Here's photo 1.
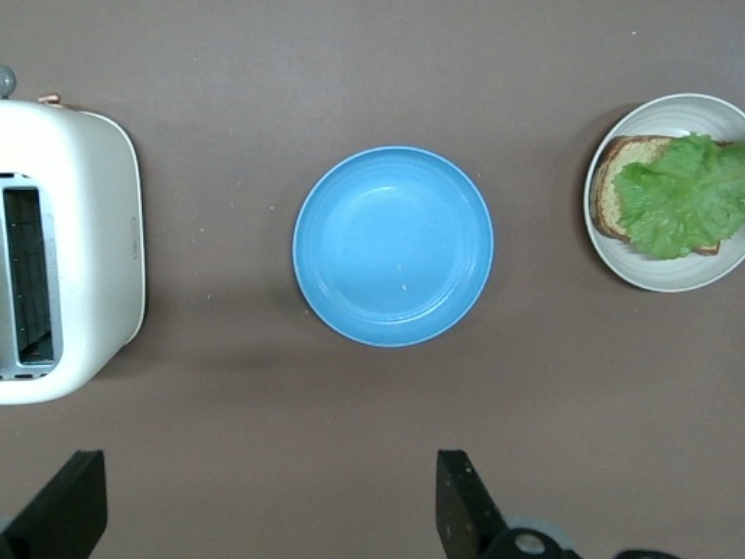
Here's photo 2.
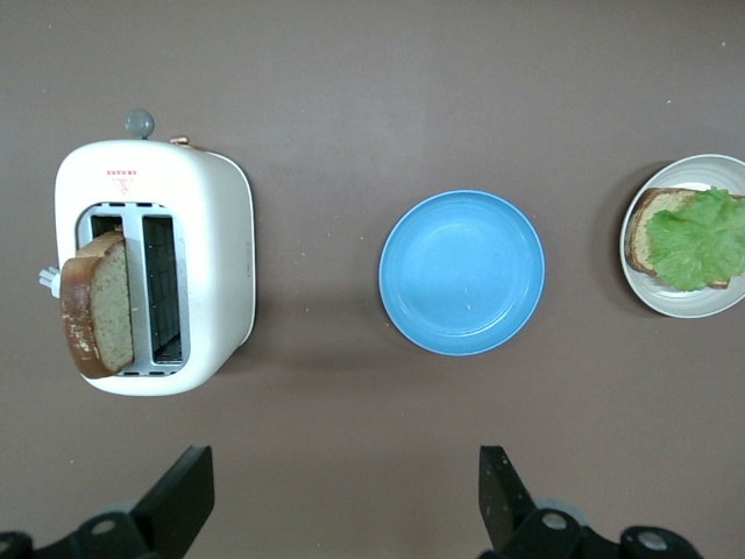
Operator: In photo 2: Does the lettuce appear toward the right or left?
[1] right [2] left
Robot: [1] right
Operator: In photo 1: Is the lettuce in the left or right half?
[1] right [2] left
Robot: [1] right
